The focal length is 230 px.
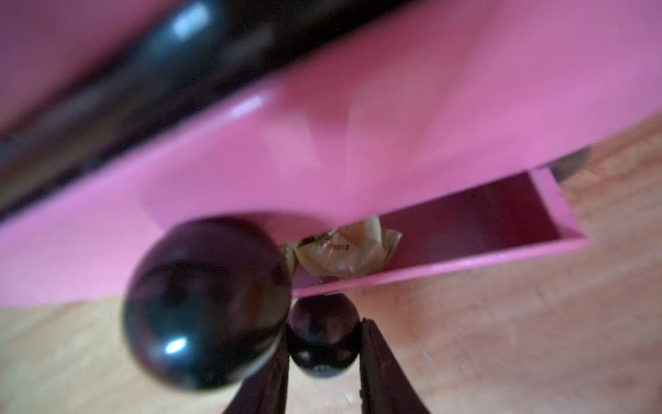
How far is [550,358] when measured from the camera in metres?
0.094

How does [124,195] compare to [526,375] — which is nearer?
[124,195]

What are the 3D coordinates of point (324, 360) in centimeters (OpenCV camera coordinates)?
(0.0, 4.9, 7.7)

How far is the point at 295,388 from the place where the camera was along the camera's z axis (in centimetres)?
12.6

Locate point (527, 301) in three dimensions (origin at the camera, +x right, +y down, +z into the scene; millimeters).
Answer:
(89, 41, 102)

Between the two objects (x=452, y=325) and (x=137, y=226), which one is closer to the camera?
(x=137, y=226)

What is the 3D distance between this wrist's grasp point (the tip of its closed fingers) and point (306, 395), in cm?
5.4

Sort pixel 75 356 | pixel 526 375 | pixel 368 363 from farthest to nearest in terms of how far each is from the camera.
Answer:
pixel 75 356 > pixel 526 375 > pixel 368 363

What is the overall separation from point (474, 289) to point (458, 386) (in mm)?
40

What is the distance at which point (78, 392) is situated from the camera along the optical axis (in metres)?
0.186

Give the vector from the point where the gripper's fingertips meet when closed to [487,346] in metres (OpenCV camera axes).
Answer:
(0.071, 0.009, 0.007)

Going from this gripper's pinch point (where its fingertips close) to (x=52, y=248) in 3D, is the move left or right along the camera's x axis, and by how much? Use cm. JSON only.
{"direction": "left", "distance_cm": 6.3}

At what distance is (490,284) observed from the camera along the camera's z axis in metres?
0.108

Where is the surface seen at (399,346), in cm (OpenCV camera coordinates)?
(3.7, 6.6, 11.4)

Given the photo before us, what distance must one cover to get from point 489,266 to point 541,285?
0.064 feet

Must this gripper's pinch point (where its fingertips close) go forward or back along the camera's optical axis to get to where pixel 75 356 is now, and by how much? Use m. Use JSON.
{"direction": "forward", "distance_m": 0.104}

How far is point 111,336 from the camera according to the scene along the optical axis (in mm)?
190

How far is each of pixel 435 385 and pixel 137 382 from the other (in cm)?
20.0

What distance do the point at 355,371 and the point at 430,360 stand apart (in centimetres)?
3.7

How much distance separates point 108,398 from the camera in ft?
0.569

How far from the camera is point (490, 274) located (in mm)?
109

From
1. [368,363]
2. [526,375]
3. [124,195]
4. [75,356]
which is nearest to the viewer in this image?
[124,195]

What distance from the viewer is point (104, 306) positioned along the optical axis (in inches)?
8.03

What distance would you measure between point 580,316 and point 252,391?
0.418 ft

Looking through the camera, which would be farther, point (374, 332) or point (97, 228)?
point (374, 332)

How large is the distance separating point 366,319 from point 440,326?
0.044 meters

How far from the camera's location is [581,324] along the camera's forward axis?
93 millimetres
